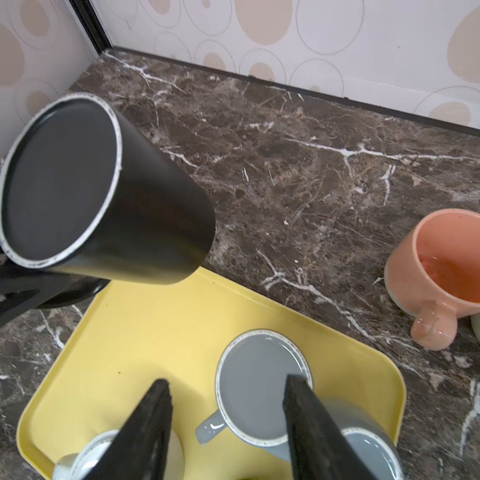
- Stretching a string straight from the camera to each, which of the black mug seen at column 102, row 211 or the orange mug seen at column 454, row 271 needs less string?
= the black mug
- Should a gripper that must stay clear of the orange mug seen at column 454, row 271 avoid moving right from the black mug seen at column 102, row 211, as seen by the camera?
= yes
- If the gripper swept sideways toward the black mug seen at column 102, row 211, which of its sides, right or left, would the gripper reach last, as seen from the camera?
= left
